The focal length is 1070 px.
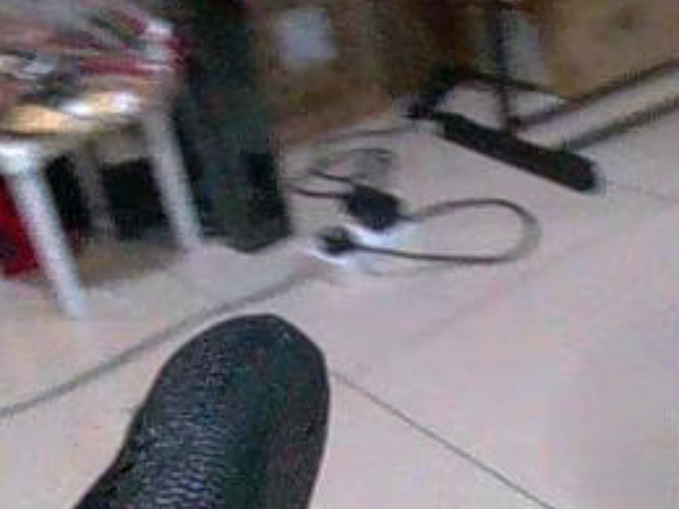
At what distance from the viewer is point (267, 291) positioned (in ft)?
4.449

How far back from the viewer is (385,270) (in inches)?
52.96

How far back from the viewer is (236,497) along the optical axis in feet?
0.227

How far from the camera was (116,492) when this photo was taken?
6.9cm

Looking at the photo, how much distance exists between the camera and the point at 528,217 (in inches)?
54.94

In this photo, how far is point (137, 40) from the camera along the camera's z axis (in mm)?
1310

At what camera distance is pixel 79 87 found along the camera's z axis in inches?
50.48

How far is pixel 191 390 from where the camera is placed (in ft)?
0.274

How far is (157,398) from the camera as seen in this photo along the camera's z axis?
3.38 inches
